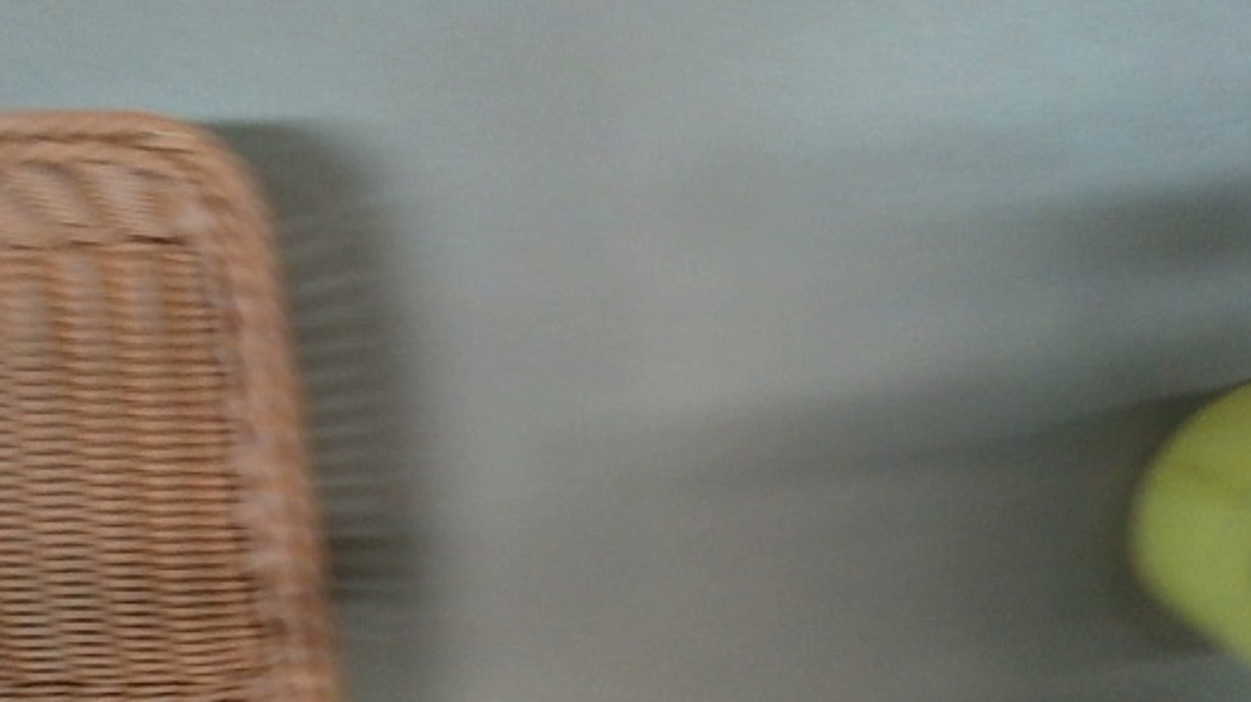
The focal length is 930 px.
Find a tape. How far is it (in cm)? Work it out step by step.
Location: (1228, 521)
Edges: (1234, 391), (1234, 652)
Apparent size = 652 - 391 = 261 px
Real size ≈ 9.6 cm
Distance = focal length * real size / apparent size = 930 * 9.6 / 261 = 34.2 cm
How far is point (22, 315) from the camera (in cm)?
32.8
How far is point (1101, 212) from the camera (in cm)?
32.8
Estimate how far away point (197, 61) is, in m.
0.31
